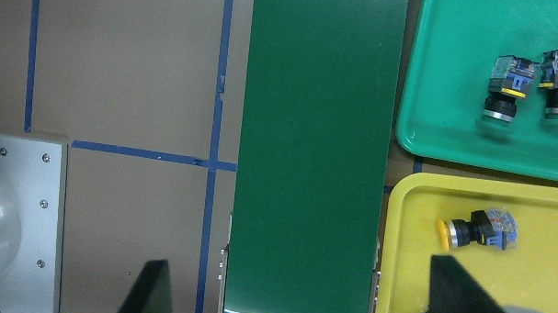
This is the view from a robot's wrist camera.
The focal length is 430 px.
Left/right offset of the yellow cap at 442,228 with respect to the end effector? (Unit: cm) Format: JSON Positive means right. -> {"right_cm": 17.7}
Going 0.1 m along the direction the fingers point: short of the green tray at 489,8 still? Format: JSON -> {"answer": true}
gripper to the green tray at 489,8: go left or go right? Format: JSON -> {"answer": "right"}
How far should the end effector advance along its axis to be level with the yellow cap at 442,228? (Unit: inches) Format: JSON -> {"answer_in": 11.4}
